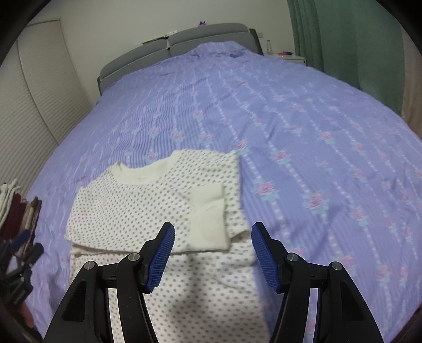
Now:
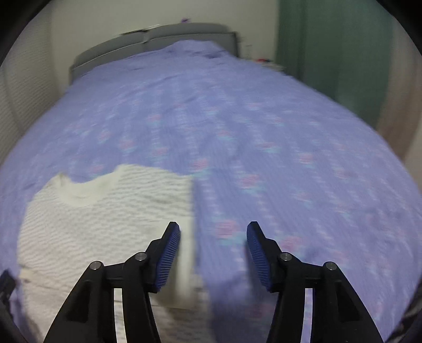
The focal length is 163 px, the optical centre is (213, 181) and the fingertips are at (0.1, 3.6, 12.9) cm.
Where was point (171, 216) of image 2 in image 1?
[224, 180]
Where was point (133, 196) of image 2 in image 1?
[190, 170]
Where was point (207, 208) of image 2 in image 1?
[251, 174]
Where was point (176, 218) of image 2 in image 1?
[227, 181]
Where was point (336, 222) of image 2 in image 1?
[356, 185]
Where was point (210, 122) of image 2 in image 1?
[246, 113]
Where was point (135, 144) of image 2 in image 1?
[184, 135]
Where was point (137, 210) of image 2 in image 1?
[195, 179]
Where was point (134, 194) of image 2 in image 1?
[192, 168]
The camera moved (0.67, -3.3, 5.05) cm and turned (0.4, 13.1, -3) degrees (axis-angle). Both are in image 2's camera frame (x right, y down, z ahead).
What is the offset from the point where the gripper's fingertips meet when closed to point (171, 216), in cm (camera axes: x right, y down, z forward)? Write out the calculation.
Same point in image 1: (224, 180)
Lens distortion: small
Corrected for the turn = (224, 180) rotated by (-0.4, -13.1, 3) degrees = (187, 181)
Parallax in y = 181 - 216 = -35 px
Pixels from centre = 181 - 181 = 0 px
Depth = (focal length * move down - pixels from centre * move ahead) / parallax = (163 * (-3.3) - 0 * 5.05) / (-35) = (-537.9 - 0) / (-35) = -537.9 / (-35) = 15.4 cm
Right of the camera = (x - centre x) * depth / focal length = (171 - 213) * 15.4 / 163 = -4.0 cm
Down from the camera = (y - centre y) * depth / focal length = (216 - 181) * 15.4 / 163 = 3.3 cm
From the fingertips = (right, down, depth) - fingertips = (-4.0, 3.3, 15.4) - (0.1, 3.6, 12.9) = (-4.1, -0.3, 2.5) cm
Between the fingers? no
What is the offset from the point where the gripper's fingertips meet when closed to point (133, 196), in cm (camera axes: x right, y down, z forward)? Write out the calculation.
Same point in image 1: (190, 170)
Lens distortion: small
Corrected for the turn = (190, 170) rotated by (-0.4, -13.1, 3) degrees = (151, 168)
Parallax in y = 168 - 196 = -28 px
Pixels from centre = 168 - 181 = -13 px
Depth = (focal length * move down - pixels from centre * move ahead) / parallax = (163 * (-3.3) - (-13) * 5.05) / (-28) = (-537.9 - (-65.65)) / (-28) = -472.25 / (-28) = 16.9 cm
Right of the camera ≈ -9.1 cm
Down from the camera ≈ 1.7 cm
From the fingertips = (right, down, depth) - fingertips = (-9.1, 1.7, 16.9) - (0.1, 3.6, 12.9) = (-9.2, -1.9, 4.0) cm
Between the fingers? no
